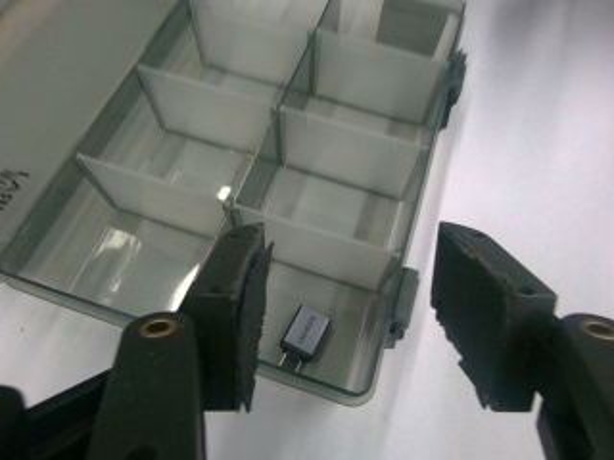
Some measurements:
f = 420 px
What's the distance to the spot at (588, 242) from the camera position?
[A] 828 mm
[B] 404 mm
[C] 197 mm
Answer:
[C]
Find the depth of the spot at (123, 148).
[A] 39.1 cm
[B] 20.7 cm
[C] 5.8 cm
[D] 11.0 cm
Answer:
[B]
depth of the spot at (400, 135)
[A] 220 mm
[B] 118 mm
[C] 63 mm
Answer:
[A]
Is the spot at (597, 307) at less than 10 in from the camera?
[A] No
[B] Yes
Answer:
[B]
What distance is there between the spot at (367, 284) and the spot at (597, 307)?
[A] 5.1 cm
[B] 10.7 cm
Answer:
[B]
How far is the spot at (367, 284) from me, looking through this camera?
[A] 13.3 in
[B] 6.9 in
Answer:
[B]
